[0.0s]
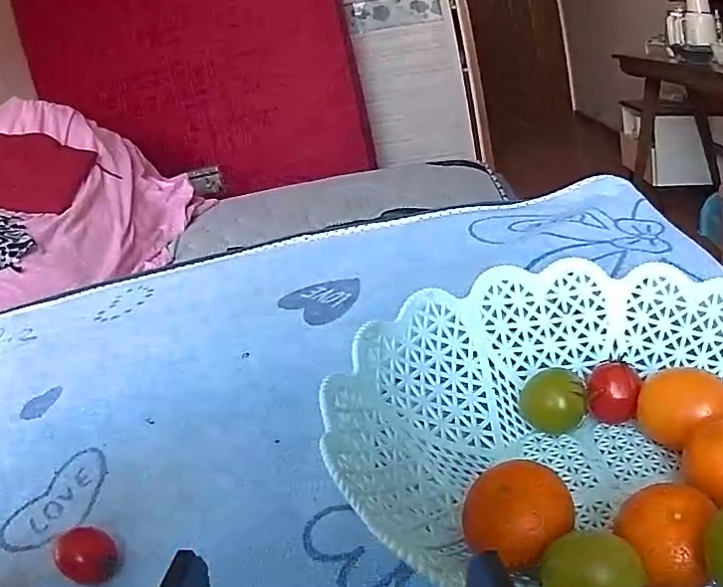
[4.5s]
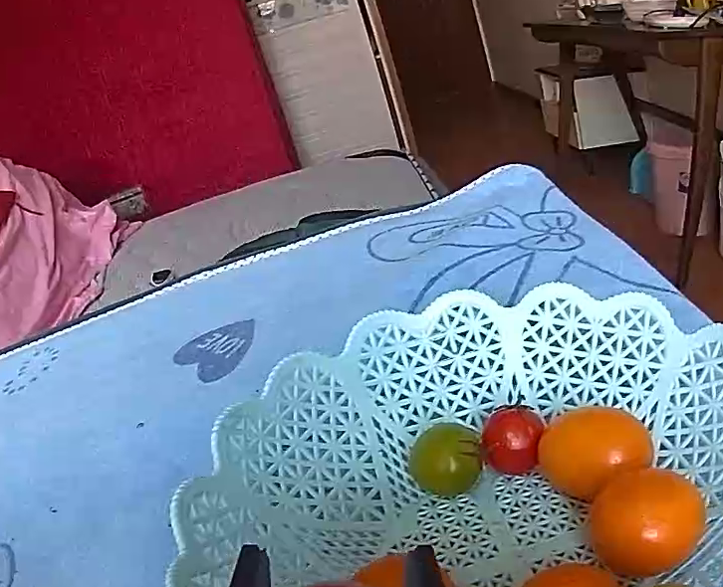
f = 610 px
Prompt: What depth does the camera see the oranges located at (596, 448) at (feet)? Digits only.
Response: 0.7

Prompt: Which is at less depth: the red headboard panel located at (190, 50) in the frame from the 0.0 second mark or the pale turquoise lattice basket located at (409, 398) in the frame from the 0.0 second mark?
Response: pale turquoise lattice basket

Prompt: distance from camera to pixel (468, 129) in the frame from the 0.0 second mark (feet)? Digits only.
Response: 11.0

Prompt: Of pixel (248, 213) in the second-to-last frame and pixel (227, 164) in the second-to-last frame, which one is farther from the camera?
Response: pixel (227, 164) in the second-to-last frame

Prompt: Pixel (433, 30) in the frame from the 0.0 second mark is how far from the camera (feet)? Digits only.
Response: 10.4

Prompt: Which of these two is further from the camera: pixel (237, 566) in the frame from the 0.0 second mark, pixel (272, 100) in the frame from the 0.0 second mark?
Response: pixel (272, 100) in the frame from the 0.0 second mark

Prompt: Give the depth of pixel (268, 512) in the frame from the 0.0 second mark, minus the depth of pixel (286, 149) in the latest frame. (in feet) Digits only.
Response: -9.1

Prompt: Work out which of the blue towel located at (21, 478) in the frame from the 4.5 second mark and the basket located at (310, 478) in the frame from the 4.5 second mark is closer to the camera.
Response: basket

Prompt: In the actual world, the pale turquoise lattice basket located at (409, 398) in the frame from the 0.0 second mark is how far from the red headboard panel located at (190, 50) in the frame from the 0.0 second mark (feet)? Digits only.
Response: 10.2

